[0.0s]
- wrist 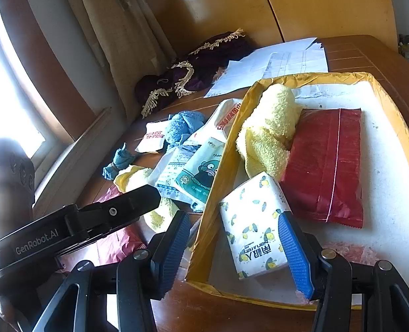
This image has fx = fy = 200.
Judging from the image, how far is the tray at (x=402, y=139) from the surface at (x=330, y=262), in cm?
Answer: 17.4 cm.
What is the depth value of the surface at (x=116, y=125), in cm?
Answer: 58.8 cm.
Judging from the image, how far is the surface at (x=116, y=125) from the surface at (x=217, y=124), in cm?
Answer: 43.1 cm.
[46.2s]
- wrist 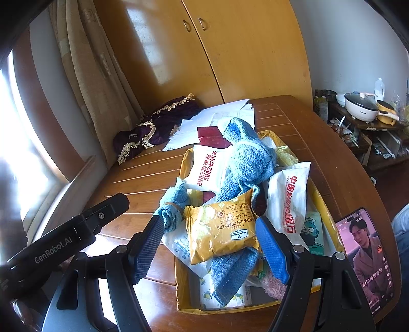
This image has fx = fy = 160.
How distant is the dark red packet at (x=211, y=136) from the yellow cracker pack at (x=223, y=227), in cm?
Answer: 17.8 cm.
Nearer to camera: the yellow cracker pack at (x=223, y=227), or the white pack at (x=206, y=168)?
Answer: The yellow cracker pack.
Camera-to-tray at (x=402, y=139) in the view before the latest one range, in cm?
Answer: 13.0 cm.
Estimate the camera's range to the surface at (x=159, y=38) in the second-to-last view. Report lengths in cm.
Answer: 65.6 cm.
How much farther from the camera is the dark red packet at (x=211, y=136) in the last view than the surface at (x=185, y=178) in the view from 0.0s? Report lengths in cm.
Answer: 4.2 cm.
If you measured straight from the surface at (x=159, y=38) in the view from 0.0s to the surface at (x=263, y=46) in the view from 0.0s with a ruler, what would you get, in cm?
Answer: 38.8 cm.
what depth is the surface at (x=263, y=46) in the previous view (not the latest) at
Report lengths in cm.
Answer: 59.7 cm.
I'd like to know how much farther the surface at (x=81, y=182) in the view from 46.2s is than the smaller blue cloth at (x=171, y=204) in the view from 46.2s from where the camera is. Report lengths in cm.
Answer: 24.5 cm.
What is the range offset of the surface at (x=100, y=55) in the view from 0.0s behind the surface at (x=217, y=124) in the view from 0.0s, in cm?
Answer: 21.9 cm.
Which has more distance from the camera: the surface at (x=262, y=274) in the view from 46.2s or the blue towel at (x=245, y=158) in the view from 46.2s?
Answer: The blue towel at (x=245, y=158) in the view from 46.2s.
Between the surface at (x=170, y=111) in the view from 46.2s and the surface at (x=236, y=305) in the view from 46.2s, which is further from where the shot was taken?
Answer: The surface at (x=170, y=111) in the view from 46.2s.
